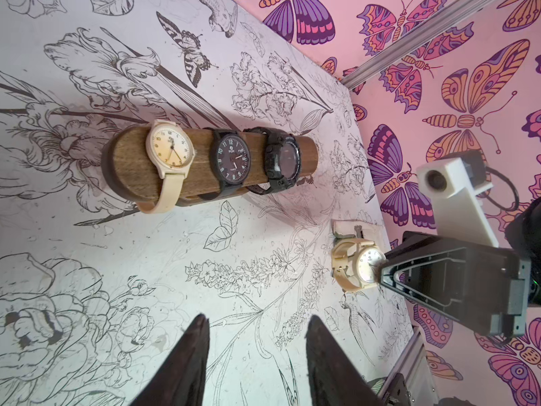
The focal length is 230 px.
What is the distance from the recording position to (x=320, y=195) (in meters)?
0.467

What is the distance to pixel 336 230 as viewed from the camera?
46.1 centimetres

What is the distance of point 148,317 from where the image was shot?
0.658 ft

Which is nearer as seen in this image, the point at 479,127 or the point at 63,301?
the point at 63,301

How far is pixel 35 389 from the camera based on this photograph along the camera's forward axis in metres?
0.144

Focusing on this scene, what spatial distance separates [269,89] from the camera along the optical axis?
42.5 centimetres

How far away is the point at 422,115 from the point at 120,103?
28.83 inches

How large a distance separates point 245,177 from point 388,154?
2.139 ft

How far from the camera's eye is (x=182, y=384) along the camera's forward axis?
0.060 metres

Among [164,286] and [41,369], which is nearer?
[41,369]

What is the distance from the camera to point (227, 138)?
0.185 m

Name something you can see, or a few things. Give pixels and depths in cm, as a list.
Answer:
- stand [132, 164]: 14.2 cm

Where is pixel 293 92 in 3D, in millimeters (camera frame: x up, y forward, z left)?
(223, 487, -47)

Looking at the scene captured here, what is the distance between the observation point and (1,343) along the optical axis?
13.8 cm

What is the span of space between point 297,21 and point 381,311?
655 mm

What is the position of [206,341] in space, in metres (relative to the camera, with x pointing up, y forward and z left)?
(-0.047, 0.082, 0.024)

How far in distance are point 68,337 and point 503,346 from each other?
2.694 ft

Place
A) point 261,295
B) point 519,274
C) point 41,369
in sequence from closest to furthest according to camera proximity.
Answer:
1. point 41,369
2. point 519,274
3. point 261,295
